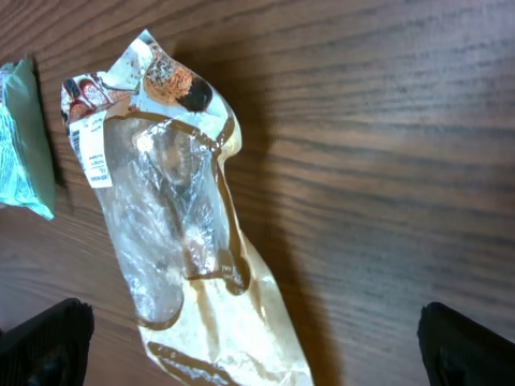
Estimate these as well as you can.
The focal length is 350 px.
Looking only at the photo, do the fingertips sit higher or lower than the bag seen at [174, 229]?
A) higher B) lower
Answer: B)
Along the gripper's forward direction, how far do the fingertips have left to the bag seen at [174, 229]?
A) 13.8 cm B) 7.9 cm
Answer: B)
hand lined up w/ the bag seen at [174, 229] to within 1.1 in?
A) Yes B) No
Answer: B)
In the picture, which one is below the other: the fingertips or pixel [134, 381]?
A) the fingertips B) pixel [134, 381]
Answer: B)
